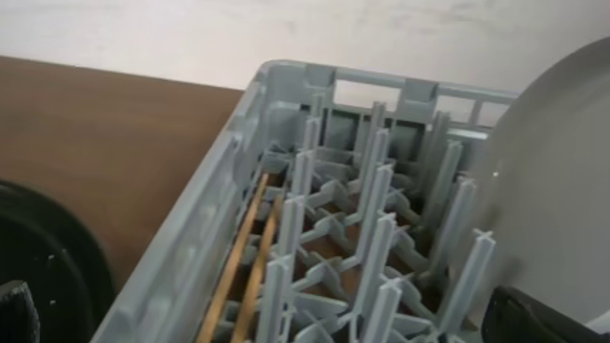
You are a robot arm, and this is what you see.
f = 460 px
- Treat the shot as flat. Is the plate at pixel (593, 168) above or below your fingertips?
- above
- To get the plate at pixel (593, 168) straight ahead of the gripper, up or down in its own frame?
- down
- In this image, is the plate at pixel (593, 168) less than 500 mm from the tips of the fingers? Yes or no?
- yes
